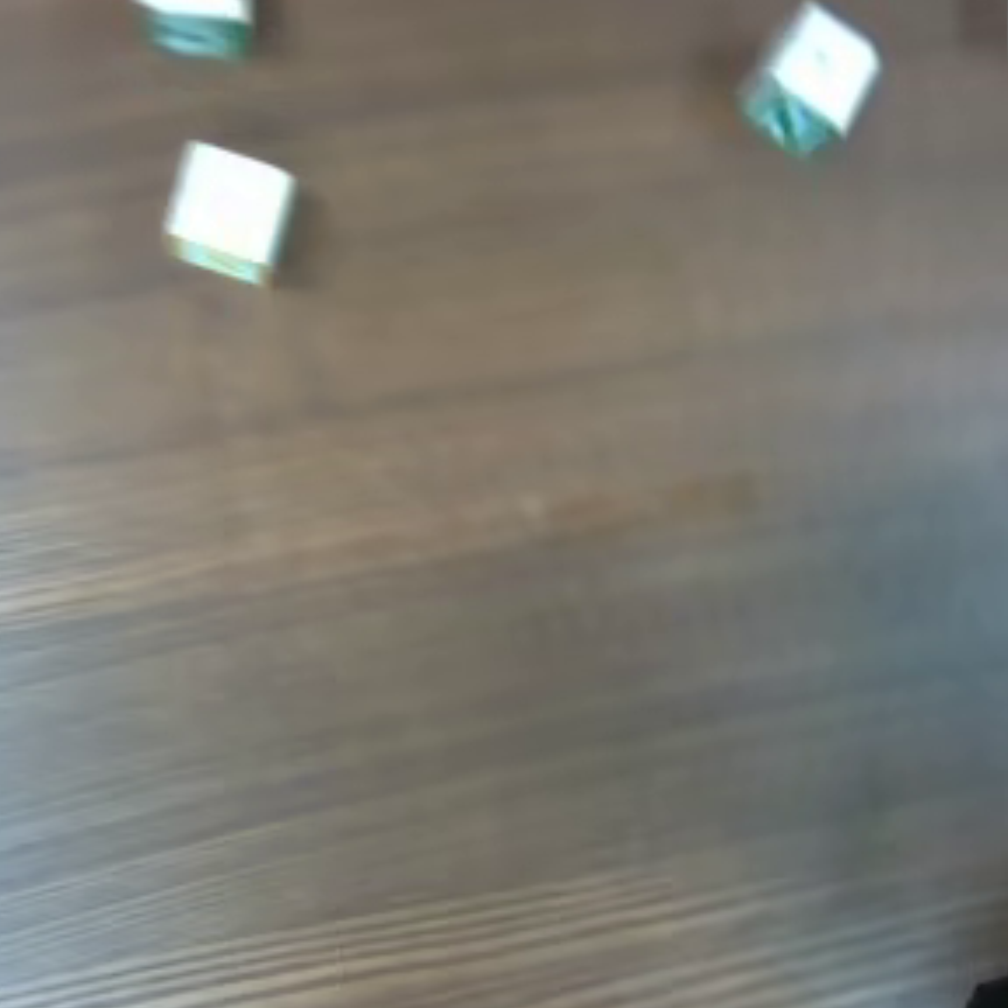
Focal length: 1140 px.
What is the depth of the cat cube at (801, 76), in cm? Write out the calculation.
Actual size ≈ 3.8 cm
Opposite edges: (767, 53), (856, 115)
Apparent size = √((856 − 767)² + (115 − 53)²) = 108 px
Depth = focal length × actual size ÷ apparent size = 1140 × 3.8 ÷ 108 = 40.1 cm
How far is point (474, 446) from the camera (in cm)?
40.2
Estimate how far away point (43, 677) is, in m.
0.381
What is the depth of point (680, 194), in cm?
41.0
